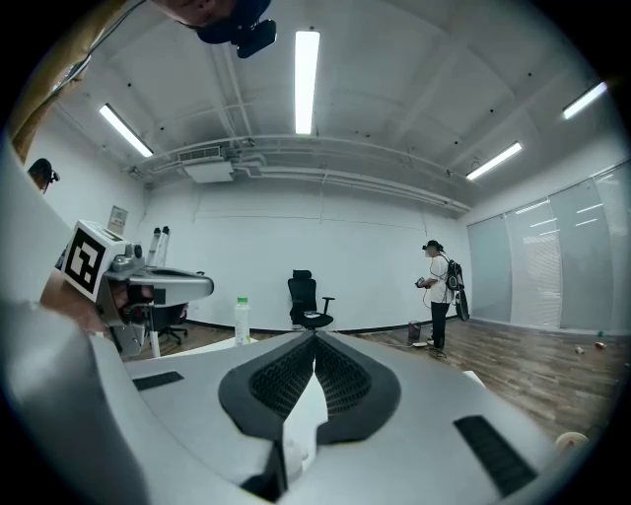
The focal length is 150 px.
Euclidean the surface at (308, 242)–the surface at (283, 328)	1.60 m
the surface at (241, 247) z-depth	2.49 m
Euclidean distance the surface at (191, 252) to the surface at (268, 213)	1.69 m
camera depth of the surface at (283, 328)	2.42 m
